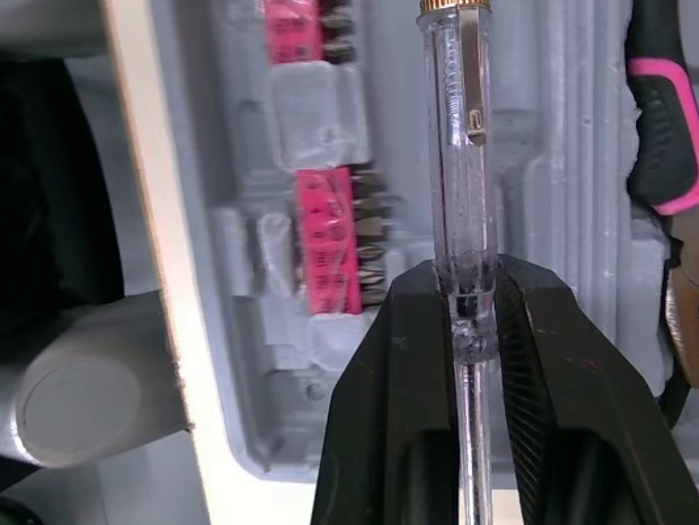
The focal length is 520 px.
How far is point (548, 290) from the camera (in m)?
0.079
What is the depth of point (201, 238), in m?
0.168
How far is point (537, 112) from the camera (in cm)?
15.0
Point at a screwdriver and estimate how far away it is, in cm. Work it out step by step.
Position in the image: (453, 21)
Opposite edges: (435, 262), (496, 260)
Size in pixels = √((496 - 435)² + (262 - 260)²) = 61 px
Real size ≈ 1.1 cm
Depth = focal length × real size / size in pixels = 520 × 1.1 / 61 = 9.4 cm
